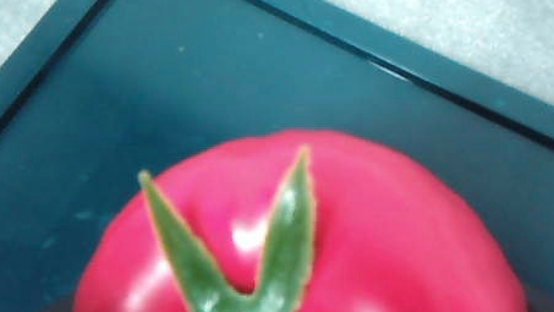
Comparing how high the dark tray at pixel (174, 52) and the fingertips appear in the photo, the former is higher.
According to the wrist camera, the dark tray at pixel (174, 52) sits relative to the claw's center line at 1.5 in up.
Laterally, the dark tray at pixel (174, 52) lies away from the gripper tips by 1.7 in left.
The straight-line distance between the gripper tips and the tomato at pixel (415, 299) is 1.7 in.
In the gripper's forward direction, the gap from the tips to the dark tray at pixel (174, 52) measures 2.8 in.
